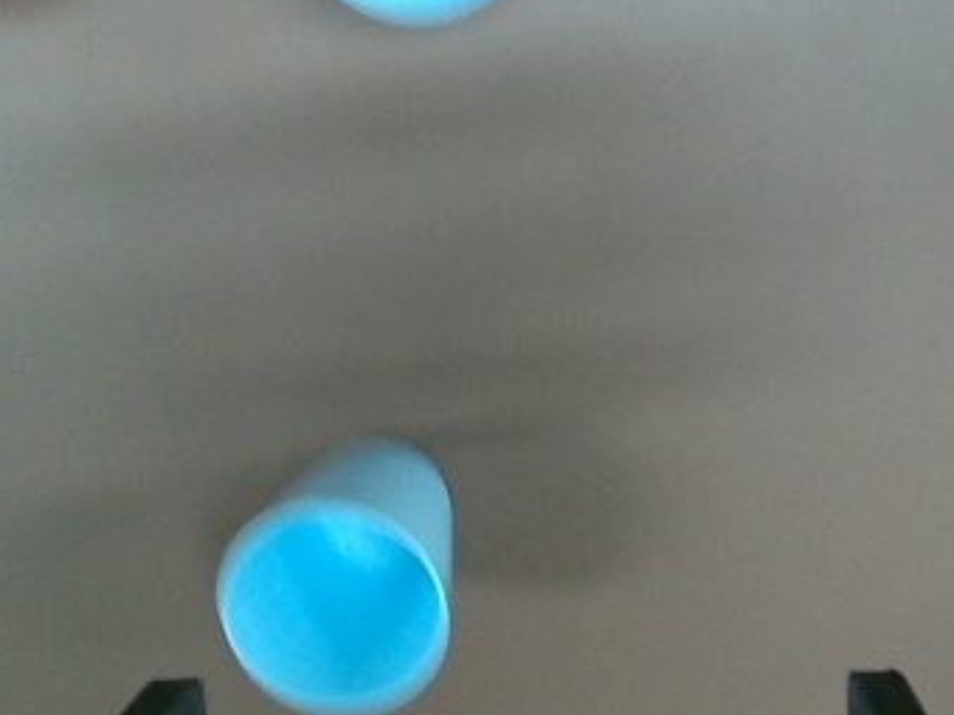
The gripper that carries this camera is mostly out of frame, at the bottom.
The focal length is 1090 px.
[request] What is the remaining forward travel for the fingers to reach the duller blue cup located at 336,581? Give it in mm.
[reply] 261 millimeters in the pointing direction.
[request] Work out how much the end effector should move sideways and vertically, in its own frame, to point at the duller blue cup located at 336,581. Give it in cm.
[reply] It's 9.3 centimeters to the left and 8.6 centimeters down.
